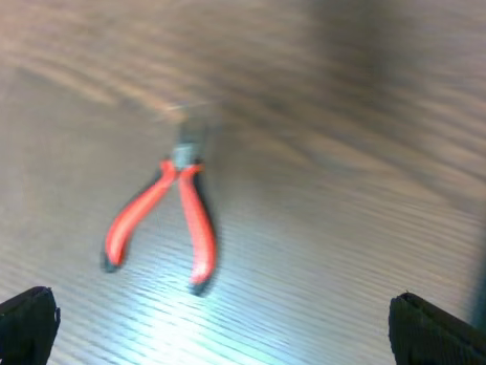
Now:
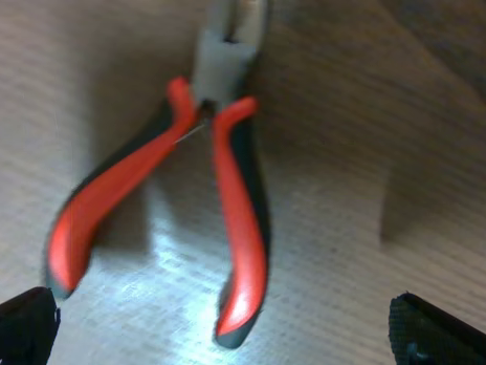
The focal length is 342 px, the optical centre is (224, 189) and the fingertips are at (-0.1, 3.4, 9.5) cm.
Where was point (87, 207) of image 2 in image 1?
[124, 220]
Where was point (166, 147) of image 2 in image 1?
[160, 188]
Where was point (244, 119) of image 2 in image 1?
[196, 172]
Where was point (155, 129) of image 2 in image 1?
[154, 181]
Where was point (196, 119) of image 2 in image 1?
[175, 176]
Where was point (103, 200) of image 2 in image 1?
[131, 216]
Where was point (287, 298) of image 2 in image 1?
[231, 269]
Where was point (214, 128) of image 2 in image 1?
[181, 178]
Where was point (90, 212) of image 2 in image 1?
[126, 223]
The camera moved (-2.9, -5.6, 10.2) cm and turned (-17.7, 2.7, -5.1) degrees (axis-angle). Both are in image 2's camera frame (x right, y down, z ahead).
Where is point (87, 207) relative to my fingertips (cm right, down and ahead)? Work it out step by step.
Match in image 1: (124, 220)
Lens distortion: small
Corrected for the turn = (124, 220) rotated by (17.7, -2.7, 5.1) degrees = (106, 103)
Disparity in y = 103 - 207 = -104 px
Pixels from centre = 103 - 189 = -86 px
Depth = (focal length * move down - pixels from centre * move ahead) / disparity = (342 * (-5.6) - (-86) * 10.2) / (-104) = (-1915.2 - (-877.2)) / (-104) = -1038 / (-104) = 10.0 cm
Right of the camera = (x - centre x) * depth / focal length = (87 - 224) * 10.0 / 342 = -4.0 cm
Down from the camera = (y - centre y) * depth / focal length = (207 - 189) * 10.0 / 342 = 0.5 cm
Offset = (right, down, depth) - fingertips = (-4.0, 0.5, 10.0) - (-0.1, 3.4, 9.5) = (-3.9, -2.9, 0.5) cm
Would closing now pinch that exact spot? no
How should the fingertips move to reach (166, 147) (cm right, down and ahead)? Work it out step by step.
Match in image 1: (160, 188)
Lens distortion: small
Corrected for the turn = (160, 188) rotated by (17.7, -2.7, 5.1) degrees = (144, 71)
Disparity in y = 71 - 147 = -76 px
Pixels from centre = 71 - 189 = -118 px
Depth = (focal length * move down - pixels from centre * move ahead) / disparity = (342 * (-5.6) - (-118) * 10.2) / (-76) = (-1915.2 - (-1203.6)) / (-76) = -711.6 / (-76) = 9.4 cm
Right of the camera = (x - centre x) * depth / focal length = (166 - 224) * 9.4 / 342 = -1.6 cm
Down from the camera = (y - centre y) * depth / focal length = (147 - 189) * 9.4 / 342 = -1.2 cm
Offset = (right, down, depth) - fingertips = (-1.6, -1.2, 9.4) - (-0.1, 3.4, 9.5) = (-1.5, -4.6, -0.1) cm
Would closing now pinch that exact spot? no
